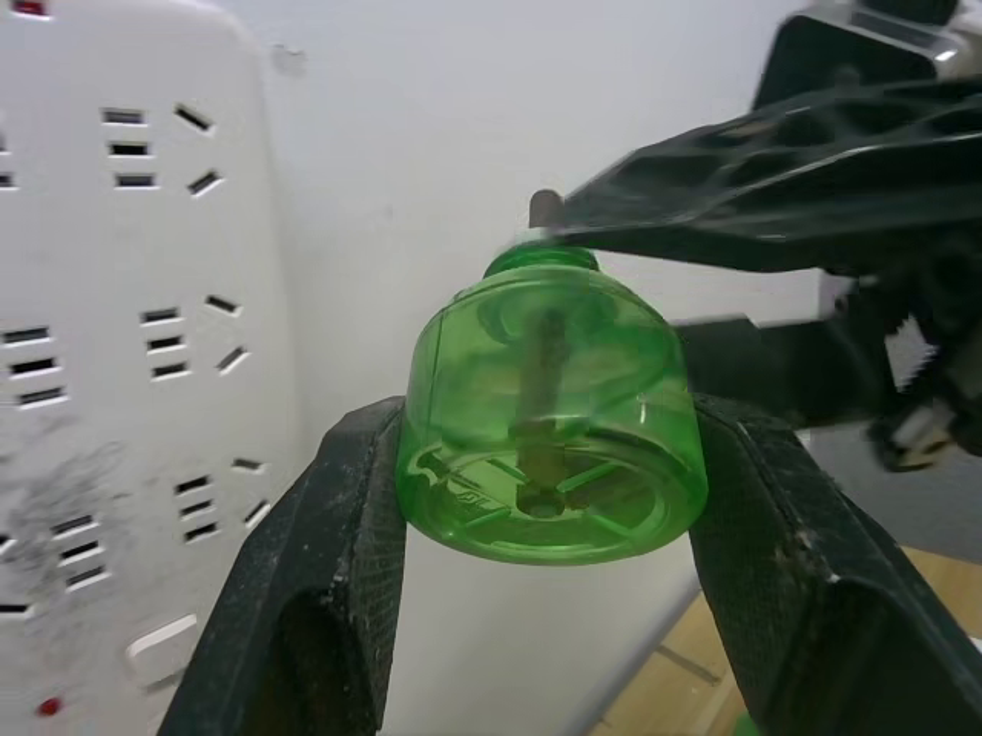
Planning a pinch grasp on the green bottle: how wide is it? (Unit: m) about 0.038 m
what is distance of the green bottle to the camera
(Unit: m) about 0.071 m
